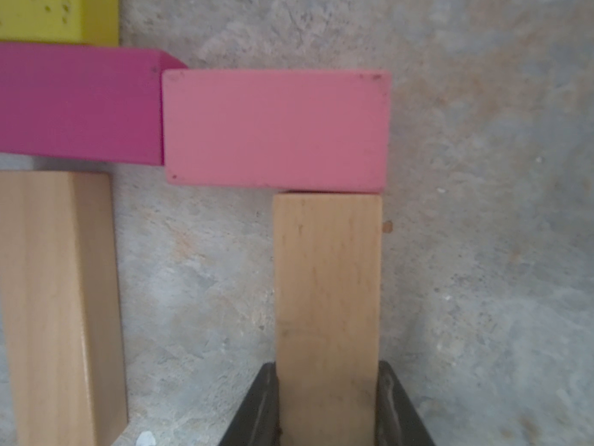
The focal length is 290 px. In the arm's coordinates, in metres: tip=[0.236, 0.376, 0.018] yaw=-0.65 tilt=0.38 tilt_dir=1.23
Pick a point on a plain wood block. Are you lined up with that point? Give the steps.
Plain wood block: at (50, 210)
Where the gripper would land: (325, 374)
Offset right in the image: about -0.085 m
Offset up in the image: about 0.050 m
Image right, in the arm's axes = (cos(yaw), sin(yaw)) = (cos(-0.65), sin(-0.65)) = (0.796, -0.605)
Image up, in the arm's axes = (-sin(yaw), cos(yaw)) = (0.605, 0.796)
Move = offset right * image right + offset up * image up = -0.085 * (0.796, -0.605) + 0.050 * (0.605, 0.796) = (-0.037, 0.091) m
Target = tip + move = (0.236, 0.376) + (-0.037, 0.091) = (0.199, 0.467) m
Distance to move = sqrt((-0.037)^2 + 0.091^2) = 0.098 m
Lined up (within 0.02 m)? 0.098 >= 0.02, so no
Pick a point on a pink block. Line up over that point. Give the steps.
Pink block: at (59, 101)
Where the gripper would land: (325, 374)
Offset right in the image: about -0.077 m
Offset up in the image: about 0.080 m
Image right, in the arm's axes = (cos(yaw), sin(yaw)) = (cos(-0.65), sin(-0.65)) = (0.796, -0.605)
Image up, in the arm's axes = (-sin(yaw), cos(yaw)) = (0.605, 0.796)
Move = offset right * image right + offset up * image up = -0.077 * (0.796, -0.605) + 0.080 * (0.605, 0.796) = (-0.013, 0.110) m
Target = tip + move = (0.236, 0.376) + (-0.013, 0.110) = (0.223, 0.486) m
Distance to move = sqrt((-0.013)^2 + 0.110^2) = 0.111 m
Already lined up (within 0.02 m)? 0.111 >= 0.02, so no
